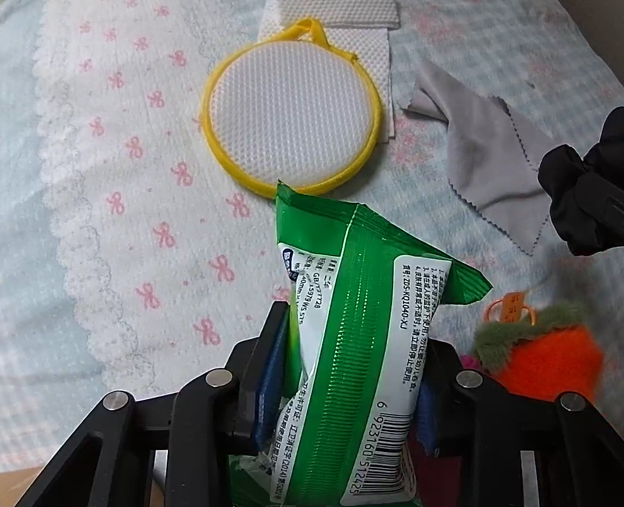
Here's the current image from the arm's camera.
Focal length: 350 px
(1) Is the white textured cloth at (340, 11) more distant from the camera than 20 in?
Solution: no
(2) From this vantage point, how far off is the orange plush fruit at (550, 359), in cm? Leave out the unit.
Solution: 14.5
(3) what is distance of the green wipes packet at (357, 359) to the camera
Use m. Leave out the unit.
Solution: 0.082
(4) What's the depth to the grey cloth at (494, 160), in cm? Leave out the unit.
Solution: 21.2
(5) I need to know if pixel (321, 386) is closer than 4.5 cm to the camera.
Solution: no
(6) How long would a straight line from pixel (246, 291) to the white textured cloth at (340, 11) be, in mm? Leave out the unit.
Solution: 210
